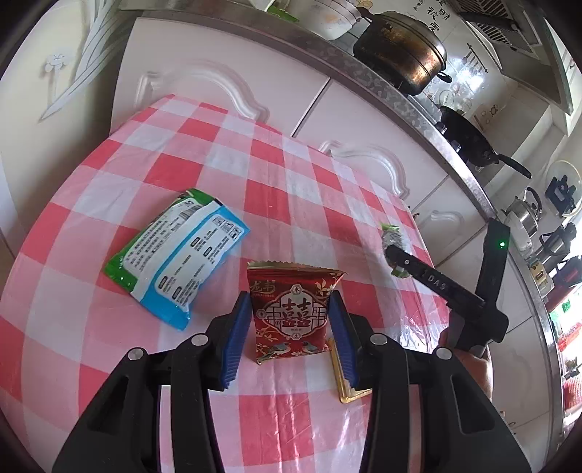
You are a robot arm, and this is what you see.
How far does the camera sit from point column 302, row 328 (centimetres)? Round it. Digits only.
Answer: 13
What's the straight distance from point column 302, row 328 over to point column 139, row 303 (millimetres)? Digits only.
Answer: 110
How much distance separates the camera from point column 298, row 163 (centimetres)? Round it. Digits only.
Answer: 35
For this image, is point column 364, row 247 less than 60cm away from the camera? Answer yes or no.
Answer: yes
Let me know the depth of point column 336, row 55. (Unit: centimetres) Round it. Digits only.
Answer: 27
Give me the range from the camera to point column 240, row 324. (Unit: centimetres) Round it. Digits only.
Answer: 10
